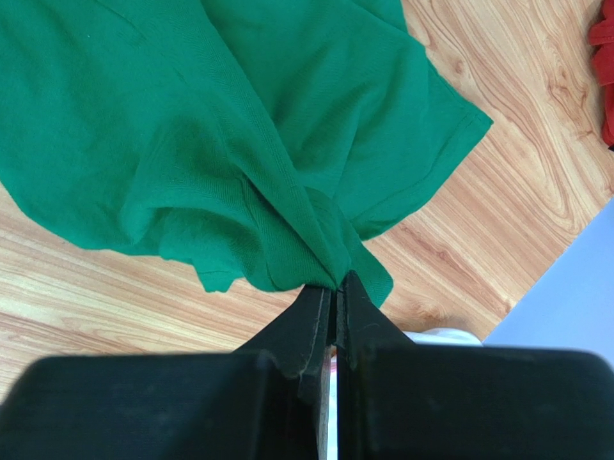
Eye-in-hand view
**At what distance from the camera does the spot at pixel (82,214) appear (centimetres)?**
~23.2 centimetres

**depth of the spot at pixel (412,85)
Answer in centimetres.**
~25.5 centimetres

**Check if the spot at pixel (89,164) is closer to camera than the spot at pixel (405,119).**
yes

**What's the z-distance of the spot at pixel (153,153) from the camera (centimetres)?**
~22.0 centimetres

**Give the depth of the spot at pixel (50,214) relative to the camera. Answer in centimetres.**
~22.9 centimetres

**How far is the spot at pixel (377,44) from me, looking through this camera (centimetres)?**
~24.6 centimetres

